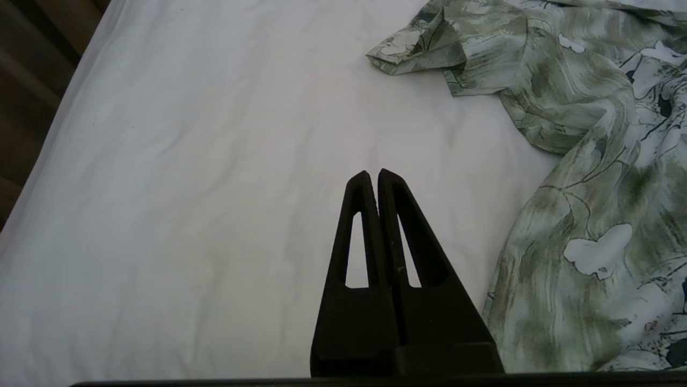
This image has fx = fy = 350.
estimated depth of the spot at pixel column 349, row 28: 400 millimeters
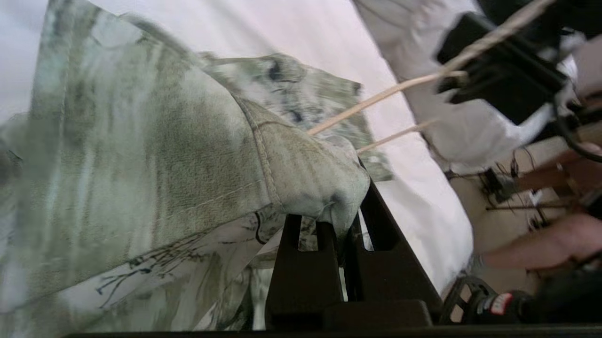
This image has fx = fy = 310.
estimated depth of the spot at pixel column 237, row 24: 432 millimeters
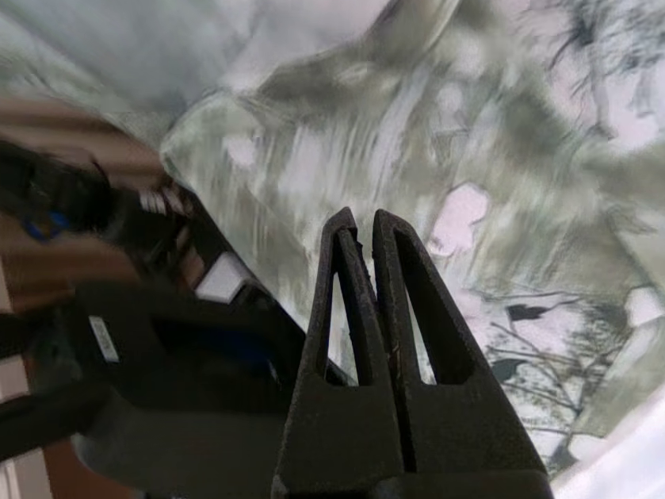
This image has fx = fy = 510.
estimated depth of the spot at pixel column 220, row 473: 379 millimeters
